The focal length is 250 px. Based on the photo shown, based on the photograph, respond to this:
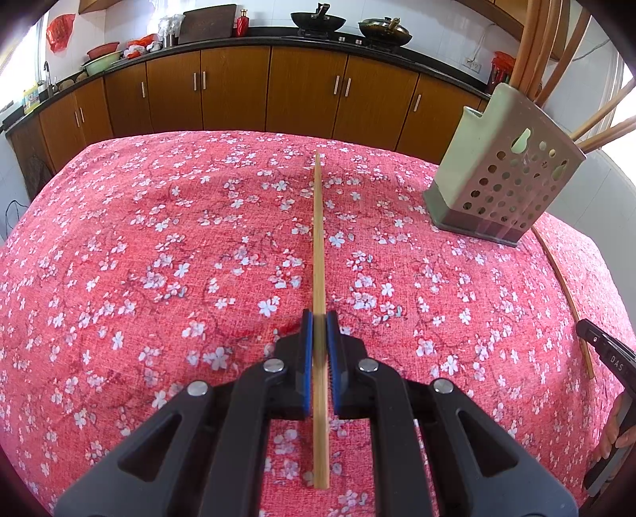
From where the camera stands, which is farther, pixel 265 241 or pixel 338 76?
pixel 338 76

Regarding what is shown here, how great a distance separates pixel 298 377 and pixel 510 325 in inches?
7.05

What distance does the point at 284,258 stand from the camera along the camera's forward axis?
0.509 ft

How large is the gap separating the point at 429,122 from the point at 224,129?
119.5 cm

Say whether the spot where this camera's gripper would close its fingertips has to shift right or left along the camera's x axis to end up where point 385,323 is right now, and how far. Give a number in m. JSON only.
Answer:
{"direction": "right", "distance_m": 0.041}

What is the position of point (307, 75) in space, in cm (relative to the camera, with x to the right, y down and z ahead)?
(-4.5, -93.6, 98.7)

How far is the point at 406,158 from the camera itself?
284 millimetres

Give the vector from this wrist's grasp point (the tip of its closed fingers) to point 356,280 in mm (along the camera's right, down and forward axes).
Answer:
(26, -22, 23)

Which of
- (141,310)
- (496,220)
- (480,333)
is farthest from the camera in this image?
(496,220)

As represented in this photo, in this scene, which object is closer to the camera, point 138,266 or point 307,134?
point 138,266

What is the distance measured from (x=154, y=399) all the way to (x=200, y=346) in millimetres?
40

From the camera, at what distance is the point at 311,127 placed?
1226 millimetres

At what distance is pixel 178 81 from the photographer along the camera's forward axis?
3.062 feet

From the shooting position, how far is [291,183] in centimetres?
20.8

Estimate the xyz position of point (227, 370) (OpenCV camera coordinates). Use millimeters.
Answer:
(-44, 55, 106)

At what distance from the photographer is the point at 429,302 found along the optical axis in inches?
5.93

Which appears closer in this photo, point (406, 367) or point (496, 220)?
point (406, 367)

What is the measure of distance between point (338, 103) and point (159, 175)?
1211 mm

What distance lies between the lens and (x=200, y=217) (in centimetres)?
16.8

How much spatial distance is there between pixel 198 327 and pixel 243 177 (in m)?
0.140

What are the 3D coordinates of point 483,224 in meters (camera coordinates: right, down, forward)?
(0.166, -0.034, 0.199)

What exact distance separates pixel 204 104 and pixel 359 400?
1515mm

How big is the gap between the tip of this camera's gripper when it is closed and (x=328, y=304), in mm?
14

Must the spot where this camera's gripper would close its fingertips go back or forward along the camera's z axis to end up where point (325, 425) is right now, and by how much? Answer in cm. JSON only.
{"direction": "back", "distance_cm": 3.7}

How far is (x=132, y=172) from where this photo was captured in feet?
0.636

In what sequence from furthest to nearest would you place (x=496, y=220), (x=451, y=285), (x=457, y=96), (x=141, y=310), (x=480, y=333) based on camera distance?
(x=457, y=96)
(x=496, y=220)
(x=451, y=285)
(x=480, y=333)
(x=141, y=310)

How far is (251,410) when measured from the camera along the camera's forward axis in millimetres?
54
